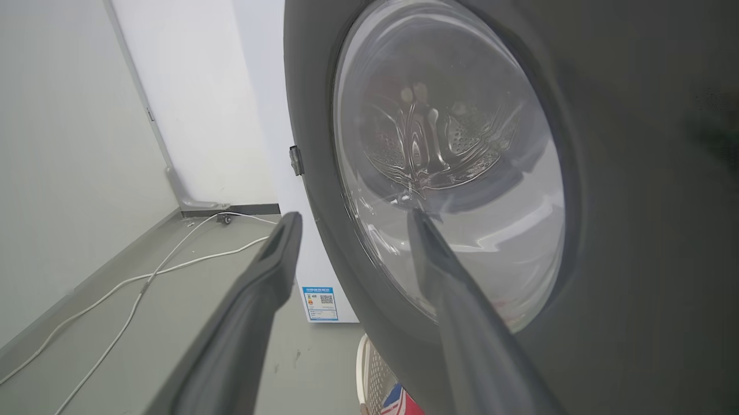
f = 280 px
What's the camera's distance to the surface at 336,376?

Roughly 59.3 centimeters from the viewpoint.

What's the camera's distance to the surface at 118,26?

Roughly 92.5 centimeters from the viewpoint.

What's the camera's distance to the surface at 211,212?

Roughly 123.9 centimeters from the viewpoint.

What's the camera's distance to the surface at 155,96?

Roughly 104.6 centimeters from the viewpoint.

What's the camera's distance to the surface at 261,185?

Roughly 119.9 centimeters from the viewpoint.

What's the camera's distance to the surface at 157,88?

Roughly 103.0 centimeters from the viewpoint.

